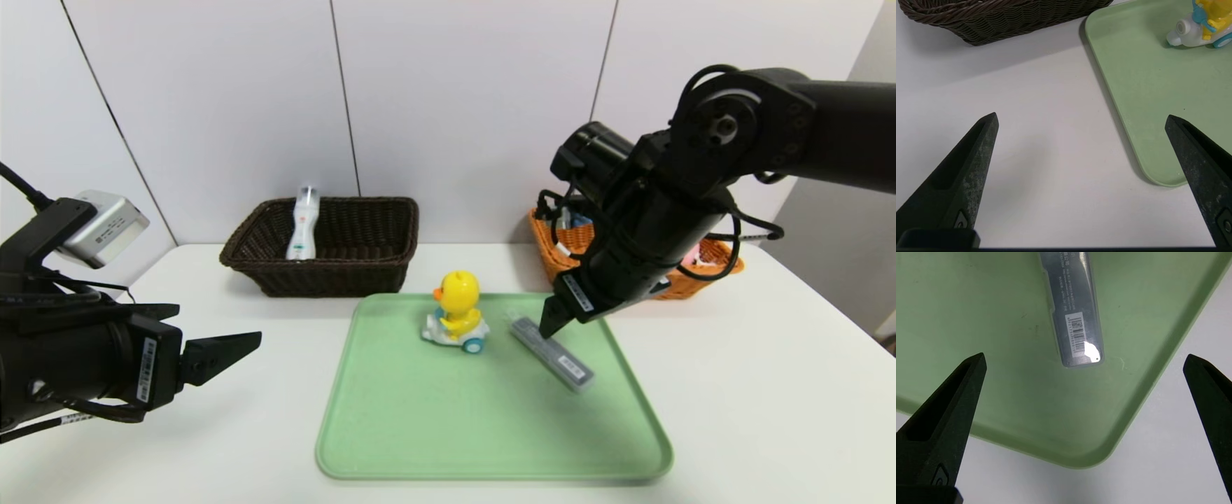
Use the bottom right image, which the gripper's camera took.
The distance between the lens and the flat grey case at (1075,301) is 18.7 centimeters.
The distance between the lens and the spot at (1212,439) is 9.6 centimeters.
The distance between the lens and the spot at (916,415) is 8.0 centimeters.
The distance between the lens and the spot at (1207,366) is 10.4 centimeters.
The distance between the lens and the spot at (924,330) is 20.9 centimeters.
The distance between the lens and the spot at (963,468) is 27.2 centimeters.
